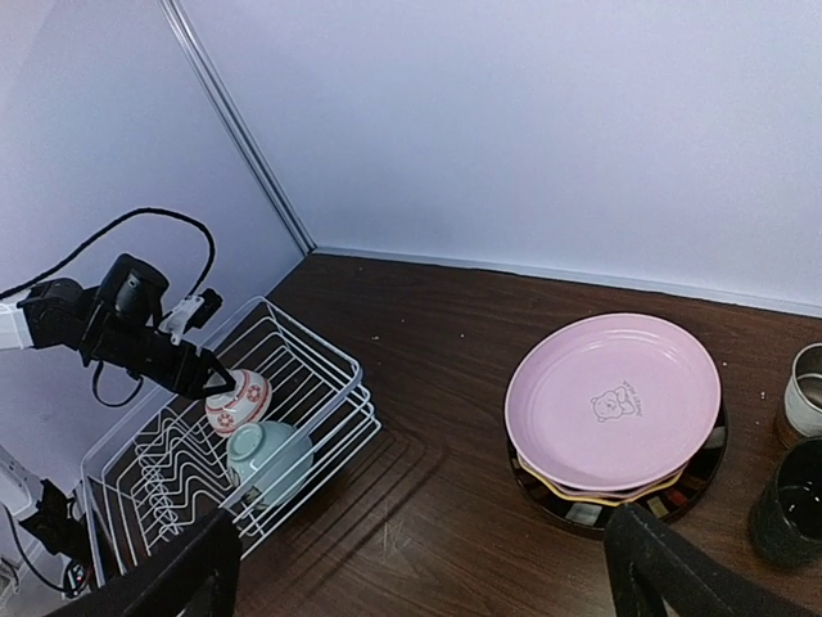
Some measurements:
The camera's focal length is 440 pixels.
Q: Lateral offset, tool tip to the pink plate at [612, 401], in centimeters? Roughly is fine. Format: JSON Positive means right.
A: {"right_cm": 18}
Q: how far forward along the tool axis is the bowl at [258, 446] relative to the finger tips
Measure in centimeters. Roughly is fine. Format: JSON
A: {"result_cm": 28}
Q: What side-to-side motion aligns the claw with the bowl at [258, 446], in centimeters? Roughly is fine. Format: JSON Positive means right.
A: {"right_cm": -18}
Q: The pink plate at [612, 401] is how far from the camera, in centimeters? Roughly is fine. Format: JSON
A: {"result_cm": 37}
